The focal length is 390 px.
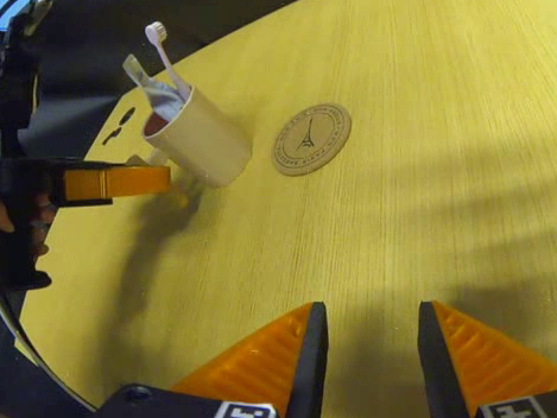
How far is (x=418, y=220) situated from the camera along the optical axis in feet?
0.784

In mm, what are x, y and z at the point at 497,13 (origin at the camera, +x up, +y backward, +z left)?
(210, -278, -207)

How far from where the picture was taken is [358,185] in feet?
0.948

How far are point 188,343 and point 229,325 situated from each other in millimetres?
56

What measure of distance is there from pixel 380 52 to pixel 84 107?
81.8cm

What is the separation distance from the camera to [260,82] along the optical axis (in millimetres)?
477

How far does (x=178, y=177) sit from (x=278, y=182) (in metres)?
0.186

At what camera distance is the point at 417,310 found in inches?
8.24

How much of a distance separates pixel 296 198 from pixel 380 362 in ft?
0.557

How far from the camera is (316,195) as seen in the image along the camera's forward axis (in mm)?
313

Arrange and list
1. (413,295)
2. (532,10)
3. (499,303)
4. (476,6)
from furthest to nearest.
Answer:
(476,6) → (532,10) → (413,295) → (499,303)

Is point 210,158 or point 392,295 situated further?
point 210,158

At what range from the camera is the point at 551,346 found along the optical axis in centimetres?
14.7

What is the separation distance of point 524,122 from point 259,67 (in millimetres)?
387

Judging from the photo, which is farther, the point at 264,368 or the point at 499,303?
the point at 499,303

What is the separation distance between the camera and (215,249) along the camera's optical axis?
360mm

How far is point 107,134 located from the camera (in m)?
0.804

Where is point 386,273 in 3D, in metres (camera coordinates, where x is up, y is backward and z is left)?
(-0.049, -0.236, -0.067)

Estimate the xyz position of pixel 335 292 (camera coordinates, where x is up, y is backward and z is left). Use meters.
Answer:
(-0.066, -0.254, -0.036)

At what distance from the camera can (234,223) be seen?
1.187 feet

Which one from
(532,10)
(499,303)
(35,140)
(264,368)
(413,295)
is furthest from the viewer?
(35,140)

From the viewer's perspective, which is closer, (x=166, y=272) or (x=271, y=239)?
(x=271, y=239)

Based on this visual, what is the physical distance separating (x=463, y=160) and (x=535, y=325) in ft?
0.447
